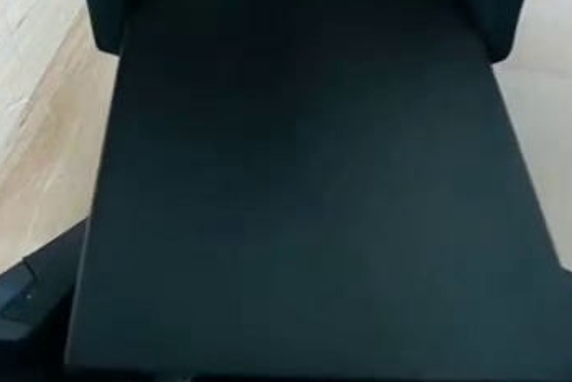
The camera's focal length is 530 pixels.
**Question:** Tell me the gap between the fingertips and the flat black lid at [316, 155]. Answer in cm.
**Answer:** My estimate: 4 cm.

